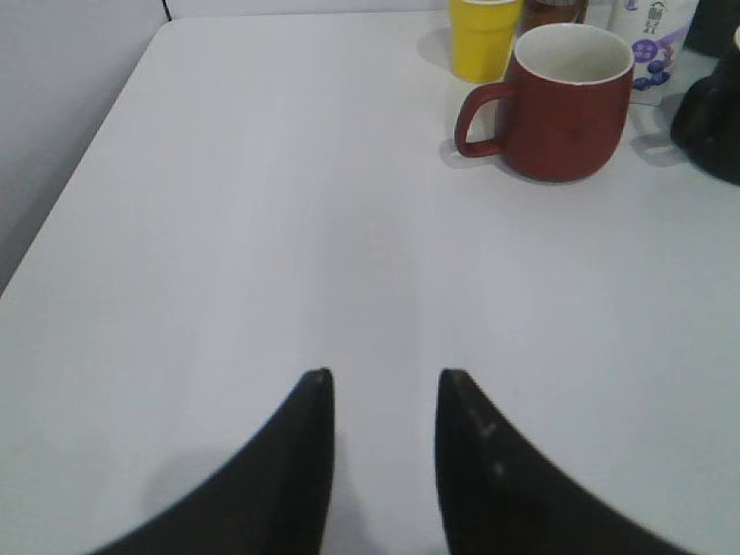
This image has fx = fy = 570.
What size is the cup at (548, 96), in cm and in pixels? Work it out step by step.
Real size ≈ 11.3 cm
Opposite edges: (524, 173), (572, 24)
Apparent size = √((572 − 524)² + (173 − 24)²) = 157 px
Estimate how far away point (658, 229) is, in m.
0.378
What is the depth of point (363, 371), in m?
0.318
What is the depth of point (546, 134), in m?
0.389
